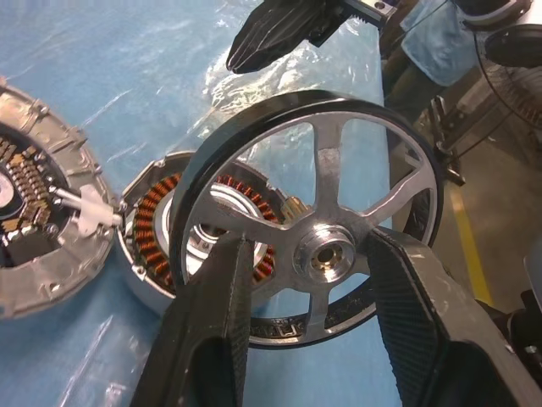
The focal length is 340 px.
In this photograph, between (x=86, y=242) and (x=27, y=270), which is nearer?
(x=27, y=270)

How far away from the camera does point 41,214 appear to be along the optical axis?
0.128 metres

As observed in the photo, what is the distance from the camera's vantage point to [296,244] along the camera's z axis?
10.2 centimetres

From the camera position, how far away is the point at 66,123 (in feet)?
0.488

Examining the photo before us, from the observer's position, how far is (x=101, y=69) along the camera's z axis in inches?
10.00

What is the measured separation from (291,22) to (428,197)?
147 millimetres

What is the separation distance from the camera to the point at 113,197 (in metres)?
0.154

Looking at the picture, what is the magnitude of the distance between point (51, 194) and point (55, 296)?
44 millimetres

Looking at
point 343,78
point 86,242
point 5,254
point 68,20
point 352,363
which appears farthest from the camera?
point 343,78

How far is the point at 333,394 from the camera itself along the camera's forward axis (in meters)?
0.170

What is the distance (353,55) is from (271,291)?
1.460 ft

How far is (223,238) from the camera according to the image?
92mm

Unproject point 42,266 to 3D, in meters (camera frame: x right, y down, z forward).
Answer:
(-0.082, 0.022, 0.117)

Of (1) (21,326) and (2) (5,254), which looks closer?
(2) (5,254)

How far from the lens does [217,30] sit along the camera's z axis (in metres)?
0.361

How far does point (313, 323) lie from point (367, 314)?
2.3 cm

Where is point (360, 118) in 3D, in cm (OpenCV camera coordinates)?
(2.5, -2.5, 9.2)

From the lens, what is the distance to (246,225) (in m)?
0.098

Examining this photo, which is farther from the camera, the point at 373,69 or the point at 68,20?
the point at 373,69

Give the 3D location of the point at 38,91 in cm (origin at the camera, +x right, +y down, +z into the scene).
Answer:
(-15.7, -7.8, 21.8)

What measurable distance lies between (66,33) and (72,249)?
22.4cm

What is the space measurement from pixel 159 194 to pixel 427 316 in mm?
142

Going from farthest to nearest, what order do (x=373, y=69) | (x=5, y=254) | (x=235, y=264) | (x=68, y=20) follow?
(x=373, y=69) → (x=68, y=20) → (x=5, y=254) → (x=235, y=264)
